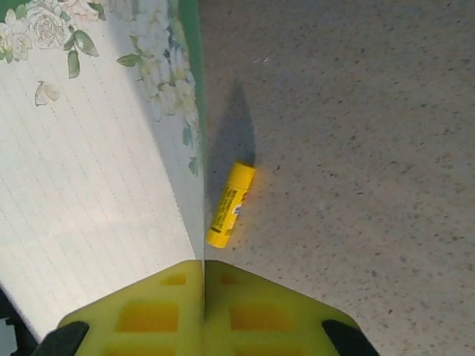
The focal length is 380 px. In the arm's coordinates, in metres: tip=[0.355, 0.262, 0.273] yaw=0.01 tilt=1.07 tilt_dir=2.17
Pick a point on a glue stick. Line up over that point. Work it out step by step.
Glue stick: at (240, 177)
Going straight down, the gripper lands at: (472, 277)
Offset right in the picture ~ -0.186 m
Offset up in the picture ~ 0.106 m
Picture right, in the arm's axes = (cos(yaw), sin(yaw)) = (cos(0.01), sin(0.01)) = (1.000, 0.010)
Picture up, in the arm's axes = (-sin(yaw), cos(yaw)) = (-0.010, 1.000)
Move = offset right * picture right + offset up * picture up = -0.186 * (1.000, 0.010) + 0.106 * (-0.010, 1.000) = (-0.187, 0.104) m
Goal = tip + move = (0.355, 0.262) + (-0.187, 0.104) = (0.168, 0.366) m
Length of the move = sqrt((-0.187)**2 + 0.104**2) = 0.214 m
Already lined up (within 0.02 m)? 0.214 >= 0.02, so no
